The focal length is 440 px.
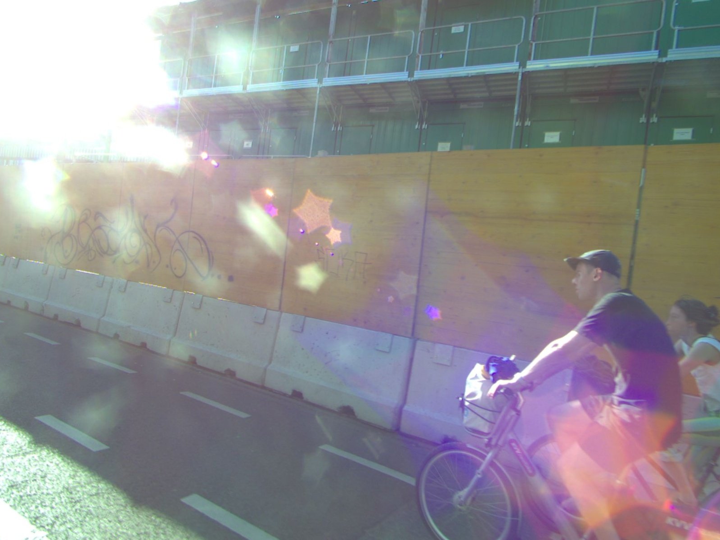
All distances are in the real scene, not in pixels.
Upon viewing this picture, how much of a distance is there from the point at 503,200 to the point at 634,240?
1216 mm

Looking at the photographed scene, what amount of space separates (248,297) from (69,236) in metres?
5.07

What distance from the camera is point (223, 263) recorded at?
6630mm

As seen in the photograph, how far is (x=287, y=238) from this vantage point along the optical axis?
6015 mm

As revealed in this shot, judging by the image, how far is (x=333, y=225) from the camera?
563 cm

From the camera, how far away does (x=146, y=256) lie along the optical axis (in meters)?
7.60

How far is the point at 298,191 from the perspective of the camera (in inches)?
234

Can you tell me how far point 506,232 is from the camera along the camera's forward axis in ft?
14.8

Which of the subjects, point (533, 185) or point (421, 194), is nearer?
point (533, 185)

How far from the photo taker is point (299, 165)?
19.6 feet

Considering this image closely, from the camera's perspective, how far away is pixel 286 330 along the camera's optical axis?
19.3ft

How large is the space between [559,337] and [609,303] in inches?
79.8

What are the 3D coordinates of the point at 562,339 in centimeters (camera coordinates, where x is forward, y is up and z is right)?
(422, -64, 193)

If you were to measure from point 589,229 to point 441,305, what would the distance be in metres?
1.61

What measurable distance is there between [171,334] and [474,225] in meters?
4.95

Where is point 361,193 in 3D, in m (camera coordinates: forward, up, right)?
(5.41, 0.89, 0.02)

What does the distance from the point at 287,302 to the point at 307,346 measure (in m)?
0.69

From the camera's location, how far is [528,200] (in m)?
4.41

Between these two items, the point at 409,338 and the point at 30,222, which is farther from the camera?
the point at 30,222

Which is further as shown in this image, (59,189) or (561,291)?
(59,189)

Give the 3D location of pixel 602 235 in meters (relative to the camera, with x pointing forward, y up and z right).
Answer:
(4.08, 0.31, 2.23)

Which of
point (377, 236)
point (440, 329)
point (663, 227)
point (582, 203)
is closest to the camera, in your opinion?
point (663, 227)

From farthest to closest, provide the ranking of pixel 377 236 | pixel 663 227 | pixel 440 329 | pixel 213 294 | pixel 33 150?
1. pixel 33 150
2. pixel 213 294
3. pixel 377 236
4. pixel 440 329
5. pixel 663 227
